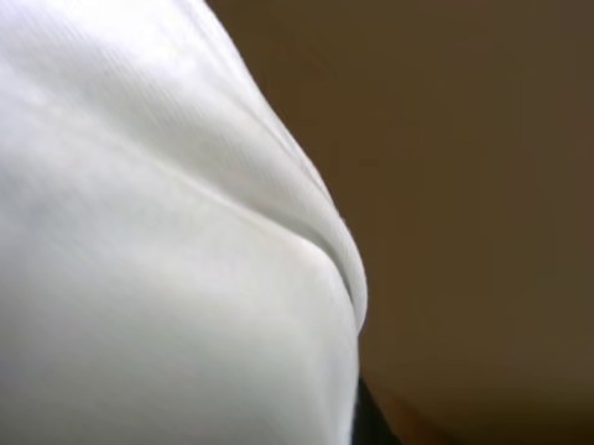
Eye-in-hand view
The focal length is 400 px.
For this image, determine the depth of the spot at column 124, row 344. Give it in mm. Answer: 51 mm
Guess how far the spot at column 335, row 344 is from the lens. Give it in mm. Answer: 70 mm
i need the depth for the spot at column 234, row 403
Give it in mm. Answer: 57 mm
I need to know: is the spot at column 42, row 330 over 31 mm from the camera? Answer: yes
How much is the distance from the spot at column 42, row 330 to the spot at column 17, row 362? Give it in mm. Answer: 5 mm
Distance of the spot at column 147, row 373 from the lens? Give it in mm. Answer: 52 mm
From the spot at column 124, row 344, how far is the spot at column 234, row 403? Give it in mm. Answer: 18 mm
